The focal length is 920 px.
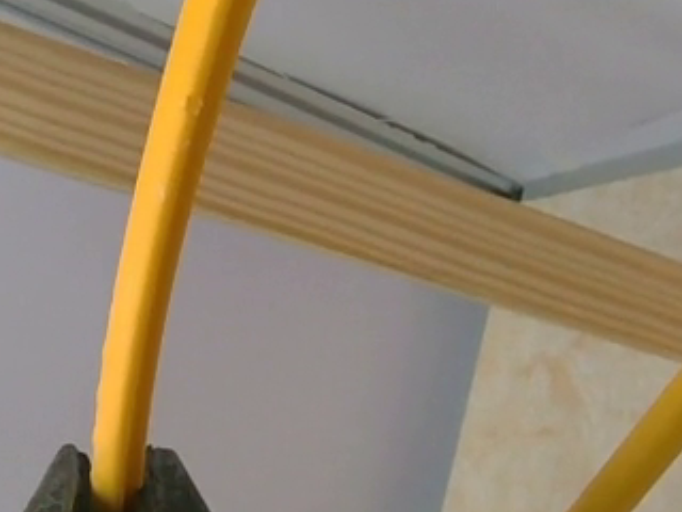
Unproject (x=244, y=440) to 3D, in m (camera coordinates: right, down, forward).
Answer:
(-0.081, 0.153, 0.760)

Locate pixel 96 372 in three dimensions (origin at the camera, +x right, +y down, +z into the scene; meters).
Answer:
(-0.191, 0.091, 0.701)

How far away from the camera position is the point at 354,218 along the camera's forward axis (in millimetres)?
409

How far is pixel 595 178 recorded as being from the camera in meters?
0.801

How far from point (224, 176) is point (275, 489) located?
0.455 m

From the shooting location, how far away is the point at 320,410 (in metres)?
0.800

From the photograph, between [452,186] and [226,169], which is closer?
[226,169]

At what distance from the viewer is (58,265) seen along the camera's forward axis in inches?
27.35

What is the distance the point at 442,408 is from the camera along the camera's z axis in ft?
2.836

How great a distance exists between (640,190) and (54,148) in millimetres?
522

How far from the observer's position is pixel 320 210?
15.74 inches

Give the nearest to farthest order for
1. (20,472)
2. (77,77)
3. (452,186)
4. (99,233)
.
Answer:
1. (77,77)
2. (452,186)
3. (20,472)
4. (99,233)

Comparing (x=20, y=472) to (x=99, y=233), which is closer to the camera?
(x=20, y=472)

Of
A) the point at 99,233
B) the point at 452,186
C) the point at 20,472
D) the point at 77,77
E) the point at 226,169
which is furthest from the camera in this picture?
the point at 99,233

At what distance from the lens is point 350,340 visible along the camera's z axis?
2.703 feet

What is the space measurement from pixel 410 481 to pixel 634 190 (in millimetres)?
304

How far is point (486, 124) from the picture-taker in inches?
32.25

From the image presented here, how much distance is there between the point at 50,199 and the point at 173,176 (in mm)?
630

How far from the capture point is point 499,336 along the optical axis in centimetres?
82.0

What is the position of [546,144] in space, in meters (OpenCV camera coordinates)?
(0.167, -0.092, 0.834)

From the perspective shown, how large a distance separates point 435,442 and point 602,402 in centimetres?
19.6

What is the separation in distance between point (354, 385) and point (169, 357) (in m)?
0.175

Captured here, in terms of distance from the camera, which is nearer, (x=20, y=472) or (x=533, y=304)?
(x=533, y=304)
